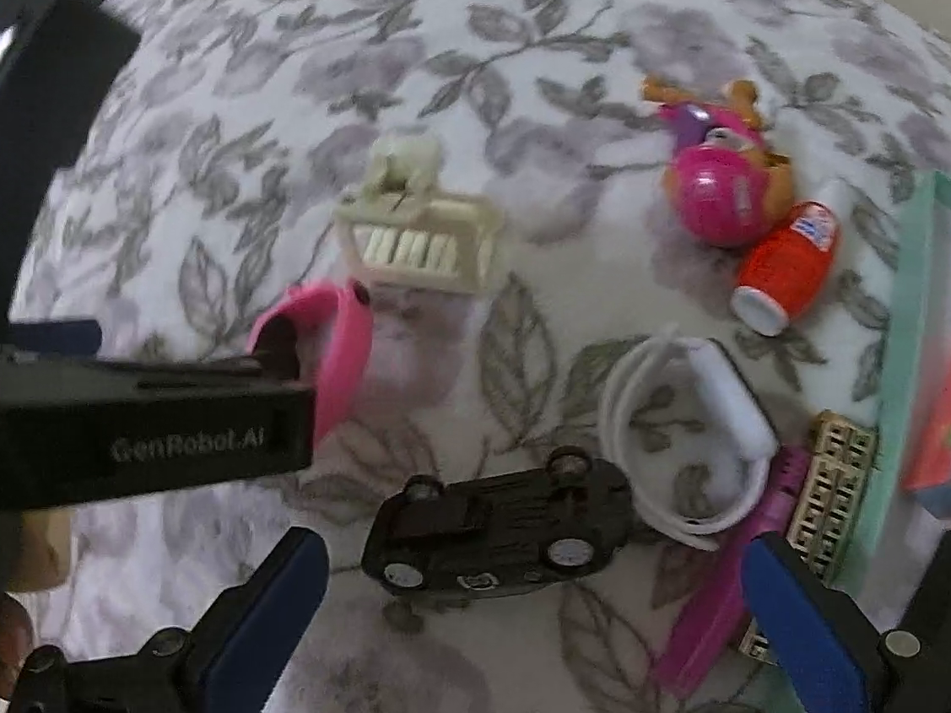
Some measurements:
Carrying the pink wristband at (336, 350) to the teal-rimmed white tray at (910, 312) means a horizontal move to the right in the frame.
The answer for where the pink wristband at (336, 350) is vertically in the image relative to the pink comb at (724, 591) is up.
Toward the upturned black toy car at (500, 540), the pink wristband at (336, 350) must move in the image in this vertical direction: down.
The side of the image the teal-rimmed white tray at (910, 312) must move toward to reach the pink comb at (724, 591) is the left.
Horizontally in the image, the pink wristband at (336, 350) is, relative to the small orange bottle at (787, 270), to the left.
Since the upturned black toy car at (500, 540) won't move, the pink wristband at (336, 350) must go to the right in the image to meet it.
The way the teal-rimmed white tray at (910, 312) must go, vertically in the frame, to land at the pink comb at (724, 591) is down.
